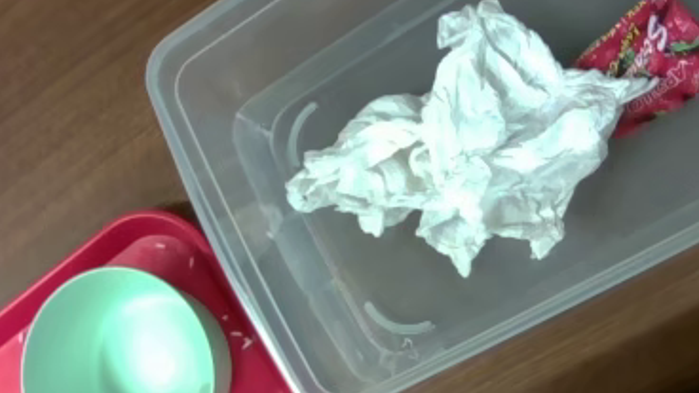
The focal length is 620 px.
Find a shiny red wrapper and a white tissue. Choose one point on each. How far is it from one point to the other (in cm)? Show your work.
Shiny red wrapper: pixel (658, 46), depth ≈ 30.7 cm
White tissue: pixel (475, 152), depth ≈ 30.5 cm
Offset across the image ≈ 10.7 cm
Depth offset = 30.7 - 30.5 = 0.2 cm
Total distance = sqrt(offset across the image^2 + depth offset^2) = sqrt(10.7^2 + 0.2^2) = 10.7 cm
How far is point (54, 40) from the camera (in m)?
0.40
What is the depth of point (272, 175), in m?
0.36
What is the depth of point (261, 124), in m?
0.36
